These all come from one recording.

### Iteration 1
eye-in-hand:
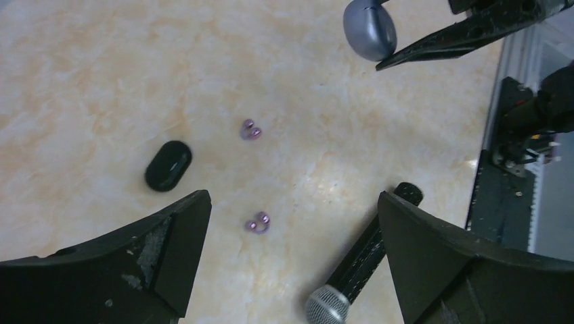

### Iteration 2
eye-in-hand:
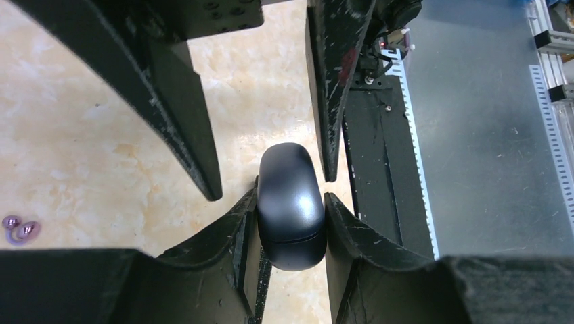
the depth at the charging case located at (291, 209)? 10.8 centimetres
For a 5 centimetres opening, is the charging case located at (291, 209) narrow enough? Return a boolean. true
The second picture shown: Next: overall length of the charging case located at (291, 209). 5.8 centimetres
